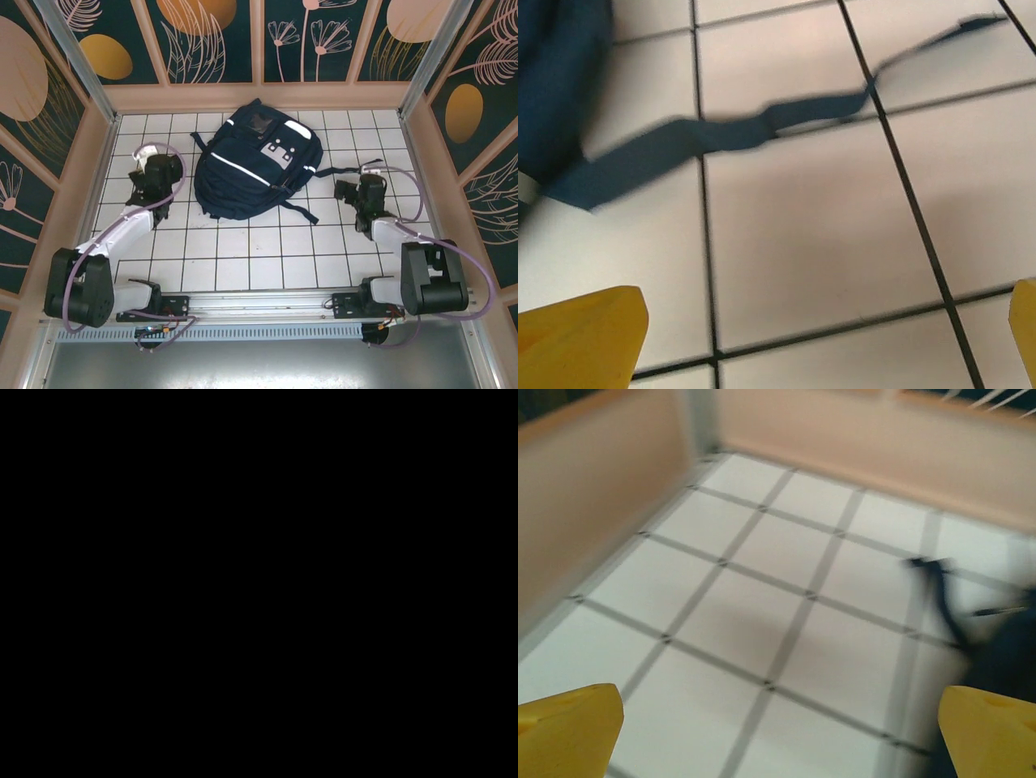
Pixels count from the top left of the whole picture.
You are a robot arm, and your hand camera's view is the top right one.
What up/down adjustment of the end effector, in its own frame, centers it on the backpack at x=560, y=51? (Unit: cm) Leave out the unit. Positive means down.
-4.2
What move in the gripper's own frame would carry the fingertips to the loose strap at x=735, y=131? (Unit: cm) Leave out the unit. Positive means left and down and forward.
+4.7, +0.0, +12.1
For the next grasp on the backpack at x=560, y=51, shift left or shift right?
left
